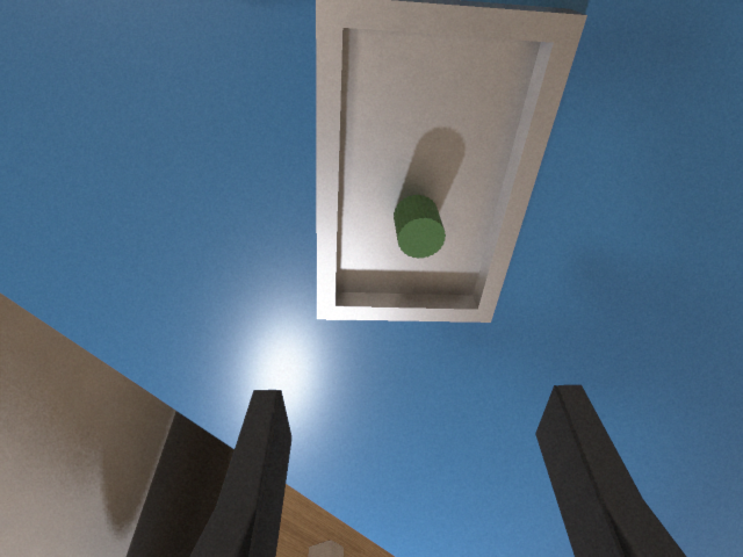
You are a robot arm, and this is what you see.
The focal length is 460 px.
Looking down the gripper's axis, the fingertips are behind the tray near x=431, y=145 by 9.2 cm.
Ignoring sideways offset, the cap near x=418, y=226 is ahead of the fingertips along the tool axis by 7.4 cm.
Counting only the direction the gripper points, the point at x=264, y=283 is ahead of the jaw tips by 9.1 cm.
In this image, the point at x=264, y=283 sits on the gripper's left.
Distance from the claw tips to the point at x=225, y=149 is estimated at 11.4 cm.
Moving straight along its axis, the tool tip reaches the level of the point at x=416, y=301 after 8.5 cm.
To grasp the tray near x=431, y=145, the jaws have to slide right.
